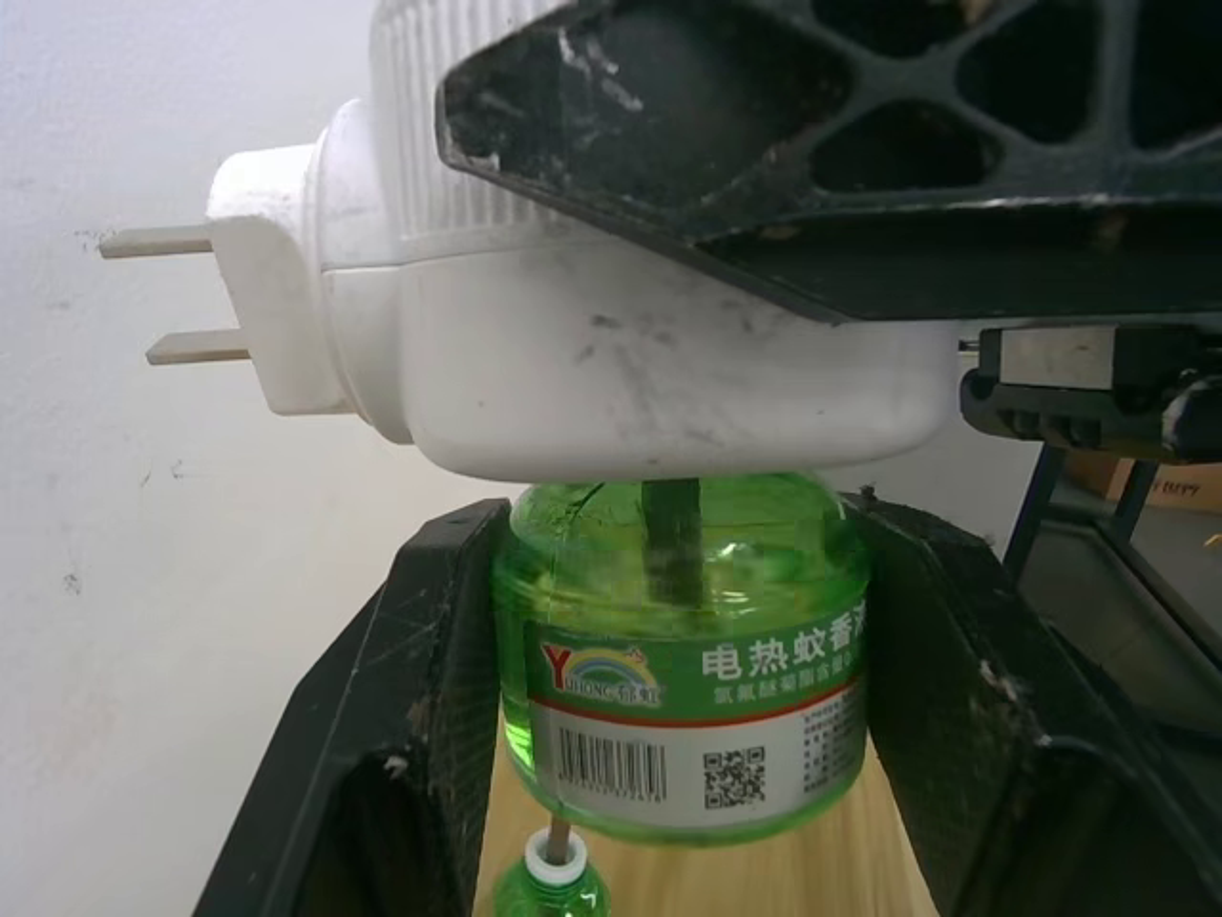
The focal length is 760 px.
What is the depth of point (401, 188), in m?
0.061
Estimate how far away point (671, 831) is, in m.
0.074
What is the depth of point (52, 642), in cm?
29.2
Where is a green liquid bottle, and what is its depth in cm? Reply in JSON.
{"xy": [680, 619], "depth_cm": 7.0}
